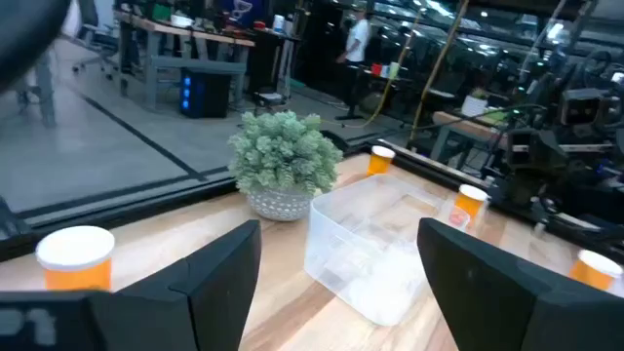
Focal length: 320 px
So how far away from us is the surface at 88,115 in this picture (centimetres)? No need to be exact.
I'd estimate 294 cm.
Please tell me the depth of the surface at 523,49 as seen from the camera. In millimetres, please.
Maybe 3127 mm.
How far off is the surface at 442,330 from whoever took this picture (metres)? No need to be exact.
I'd say 0.33 m.
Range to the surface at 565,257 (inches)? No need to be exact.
Roughly 22 in from the viewpoint.
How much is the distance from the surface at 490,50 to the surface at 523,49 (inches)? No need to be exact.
They're about 11 in apart.
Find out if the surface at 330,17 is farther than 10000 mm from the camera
no
